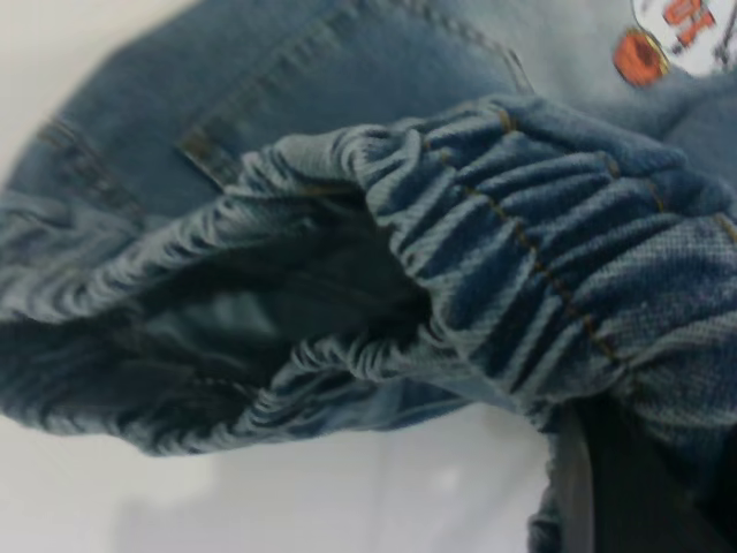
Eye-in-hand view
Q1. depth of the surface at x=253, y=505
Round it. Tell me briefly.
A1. Somewhere near 26 cm.

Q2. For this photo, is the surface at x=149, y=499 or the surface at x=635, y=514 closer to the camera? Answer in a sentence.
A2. The surface at x=635, y=514 is closer.

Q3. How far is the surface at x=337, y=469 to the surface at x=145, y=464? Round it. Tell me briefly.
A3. Roughly 7 cm in a straight line.

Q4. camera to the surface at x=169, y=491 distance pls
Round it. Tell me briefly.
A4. Around 26 cm.

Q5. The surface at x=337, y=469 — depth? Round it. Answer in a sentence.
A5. Its depth is about 27 cm.

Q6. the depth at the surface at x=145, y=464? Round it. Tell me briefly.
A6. 26 cm or so.

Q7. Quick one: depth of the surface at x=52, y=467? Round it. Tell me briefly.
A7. 25 cm, roughly.

